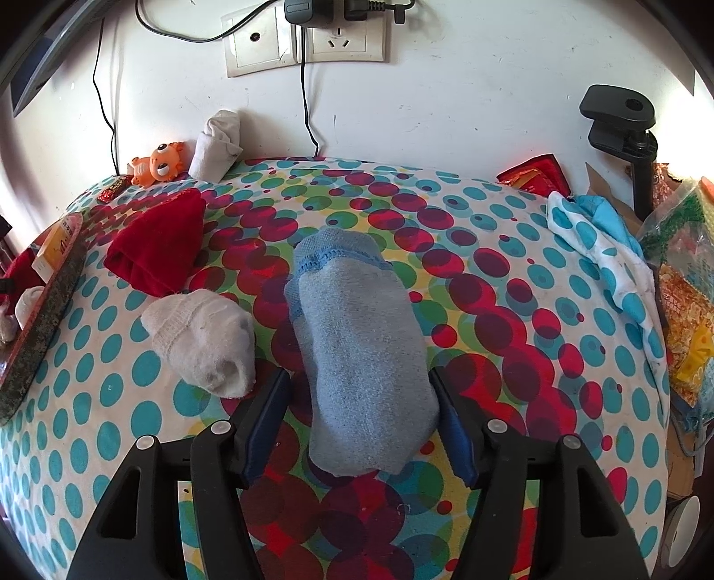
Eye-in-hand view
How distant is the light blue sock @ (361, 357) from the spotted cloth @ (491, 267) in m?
About 0.130 m

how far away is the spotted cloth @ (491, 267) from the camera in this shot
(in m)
About 0.172 m

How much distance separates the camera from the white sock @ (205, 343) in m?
About 0.100 m

